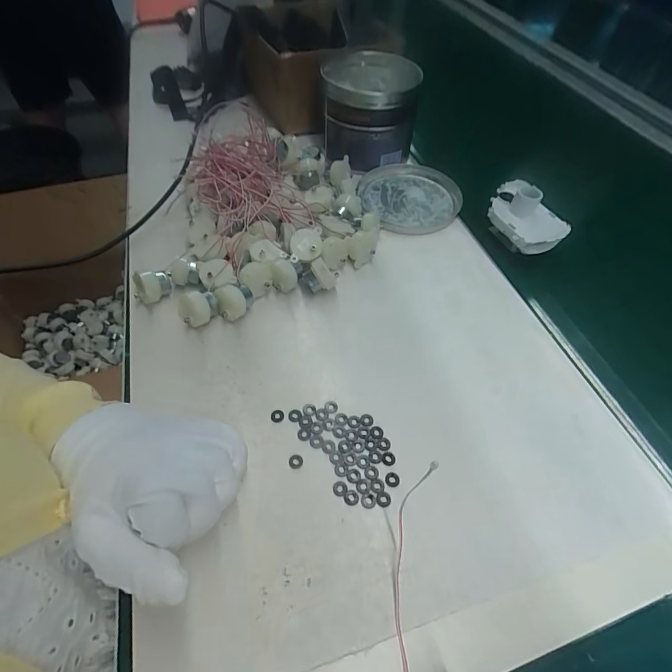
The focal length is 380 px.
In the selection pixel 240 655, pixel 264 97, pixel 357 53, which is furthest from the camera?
pixel 264 97

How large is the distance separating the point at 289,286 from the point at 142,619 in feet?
0.907

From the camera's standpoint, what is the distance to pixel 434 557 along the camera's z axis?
25.6 cm

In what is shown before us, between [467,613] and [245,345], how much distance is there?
0.259m

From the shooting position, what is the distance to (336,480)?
0.281 meters

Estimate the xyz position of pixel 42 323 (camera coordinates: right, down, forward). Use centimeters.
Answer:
(-59.7, -2.5, 77.1)

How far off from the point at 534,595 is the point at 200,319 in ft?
1.071

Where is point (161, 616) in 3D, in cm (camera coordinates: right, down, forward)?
(-10.4, 16.7, 22.6)

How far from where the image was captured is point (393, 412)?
312 mm

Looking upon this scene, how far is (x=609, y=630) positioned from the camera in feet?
0.769

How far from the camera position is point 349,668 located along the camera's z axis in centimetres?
21.9

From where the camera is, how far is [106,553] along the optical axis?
0.198 metres

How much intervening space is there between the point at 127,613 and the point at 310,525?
0.118m

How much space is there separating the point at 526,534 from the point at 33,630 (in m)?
0.291

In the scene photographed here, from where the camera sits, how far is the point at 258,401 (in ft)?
1.036

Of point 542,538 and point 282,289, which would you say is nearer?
point 542,538

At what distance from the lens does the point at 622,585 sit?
0.248 meters

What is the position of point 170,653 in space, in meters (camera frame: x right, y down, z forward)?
(-0.095, 0.182, 0.217)

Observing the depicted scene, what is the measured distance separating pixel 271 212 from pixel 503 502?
346 mm

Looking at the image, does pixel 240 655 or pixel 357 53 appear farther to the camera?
pixel 357 53

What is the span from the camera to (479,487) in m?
0.281

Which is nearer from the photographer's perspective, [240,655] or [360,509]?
[240,655]

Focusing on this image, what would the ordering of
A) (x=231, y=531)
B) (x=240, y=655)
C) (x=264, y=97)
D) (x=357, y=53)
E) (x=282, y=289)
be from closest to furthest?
1. (x=240, y=655)
2. (x=231, y=531)
3. (x=282, y=289)
4. (x=357, y=53)
5. (x=264, y=97)
